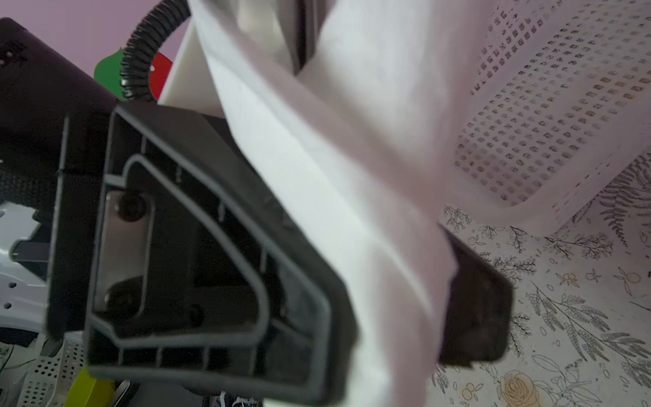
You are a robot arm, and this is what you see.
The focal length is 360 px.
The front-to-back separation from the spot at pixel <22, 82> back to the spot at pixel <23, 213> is 87 mm.
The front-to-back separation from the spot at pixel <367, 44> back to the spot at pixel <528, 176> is 333 mm.
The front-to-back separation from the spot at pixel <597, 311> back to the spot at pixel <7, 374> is 701 mm.
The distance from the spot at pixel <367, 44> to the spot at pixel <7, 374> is 1371 mm.
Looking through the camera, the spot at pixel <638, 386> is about 258 mm away.
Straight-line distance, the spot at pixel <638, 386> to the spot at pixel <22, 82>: 392 mm.
